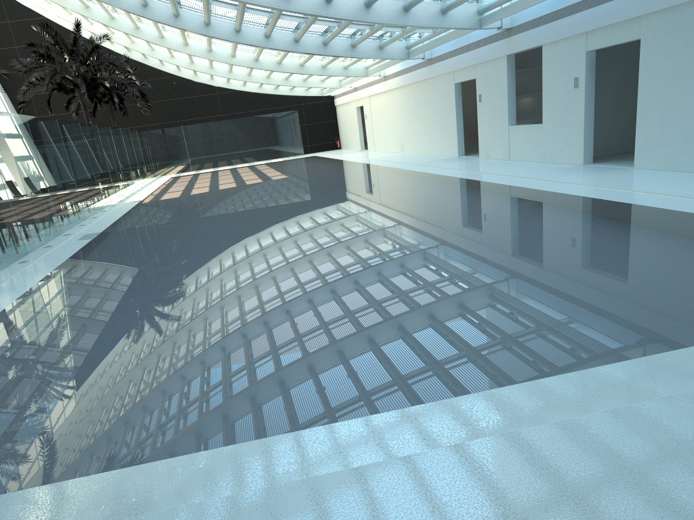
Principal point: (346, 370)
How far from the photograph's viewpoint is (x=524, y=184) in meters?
11.8

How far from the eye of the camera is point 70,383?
4.68 m

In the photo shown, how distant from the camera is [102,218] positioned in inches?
657

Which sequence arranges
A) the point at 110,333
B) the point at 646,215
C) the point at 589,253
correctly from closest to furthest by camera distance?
the point at 110,333 → the point at 589,253 → the point at 646,215

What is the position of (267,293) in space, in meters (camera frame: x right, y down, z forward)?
(-0.87, -0.84, 6.49)

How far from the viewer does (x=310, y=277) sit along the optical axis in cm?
692

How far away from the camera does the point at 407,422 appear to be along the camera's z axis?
3.34 m

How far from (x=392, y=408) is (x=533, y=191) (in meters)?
8.70

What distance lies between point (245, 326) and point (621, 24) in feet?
33.9

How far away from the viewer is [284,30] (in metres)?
19.4

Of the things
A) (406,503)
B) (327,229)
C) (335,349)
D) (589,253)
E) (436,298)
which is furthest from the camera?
(327,229)

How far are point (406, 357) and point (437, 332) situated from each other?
515 mm

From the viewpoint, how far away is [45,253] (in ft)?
37.6

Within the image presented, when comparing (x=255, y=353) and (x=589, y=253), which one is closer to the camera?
(x=255, y=353)

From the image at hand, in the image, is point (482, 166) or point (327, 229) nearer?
point (327, 229)

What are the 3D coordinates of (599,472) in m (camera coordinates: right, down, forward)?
(1.11, 0.46, 2.61)

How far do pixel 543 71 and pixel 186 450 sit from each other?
14.1m

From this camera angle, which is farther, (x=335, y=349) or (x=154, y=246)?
(x=154, y=246)

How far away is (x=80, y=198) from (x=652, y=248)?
50.5ft

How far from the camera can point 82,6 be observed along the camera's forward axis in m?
23.0

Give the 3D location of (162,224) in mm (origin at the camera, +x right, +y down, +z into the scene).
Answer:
(-4255, -3366, 13665)

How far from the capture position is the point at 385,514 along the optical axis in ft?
8.32

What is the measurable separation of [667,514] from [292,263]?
241 inches
